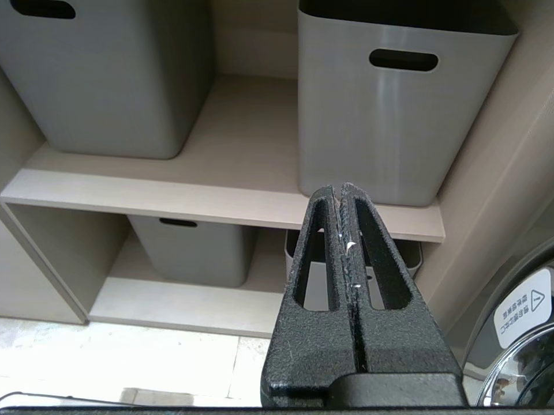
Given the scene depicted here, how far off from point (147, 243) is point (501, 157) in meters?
0.73

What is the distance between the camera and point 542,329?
1.031ft

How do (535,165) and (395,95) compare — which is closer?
(535,165)

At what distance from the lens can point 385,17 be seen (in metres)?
0.41

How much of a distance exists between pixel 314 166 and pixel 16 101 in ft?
1.65

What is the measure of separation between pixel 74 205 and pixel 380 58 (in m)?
0.52

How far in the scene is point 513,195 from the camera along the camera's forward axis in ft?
1.39

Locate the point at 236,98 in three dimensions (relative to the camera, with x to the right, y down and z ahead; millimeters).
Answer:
(-88, -241, 841)

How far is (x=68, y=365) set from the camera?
892 mm

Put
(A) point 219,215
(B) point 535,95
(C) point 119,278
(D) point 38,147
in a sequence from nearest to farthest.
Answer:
1. (B) point 535,95
2. (A) point 219,215
3. (D) point 38,147
4. (C) point 119,278

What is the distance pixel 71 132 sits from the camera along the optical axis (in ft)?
2.16

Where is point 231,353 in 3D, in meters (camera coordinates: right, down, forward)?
(-0.108, 0.348, 0.908)

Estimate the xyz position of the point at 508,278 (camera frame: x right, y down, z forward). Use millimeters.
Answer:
(255, 78, 393)

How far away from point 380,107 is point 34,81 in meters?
0.51

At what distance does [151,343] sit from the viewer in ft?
3.04

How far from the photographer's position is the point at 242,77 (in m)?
0.91

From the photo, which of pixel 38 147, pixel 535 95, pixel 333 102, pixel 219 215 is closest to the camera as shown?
pixel 535 95

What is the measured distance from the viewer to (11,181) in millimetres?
651

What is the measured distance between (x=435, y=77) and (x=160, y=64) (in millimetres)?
387

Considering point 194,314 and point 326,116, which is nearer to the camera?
point 326,116

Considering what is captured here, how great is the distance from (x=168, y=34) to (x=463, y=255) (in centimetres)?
54.7

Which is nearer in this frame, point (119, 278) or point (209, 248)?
point (209, 248)

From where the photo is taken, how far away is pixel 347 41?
41.2 cm
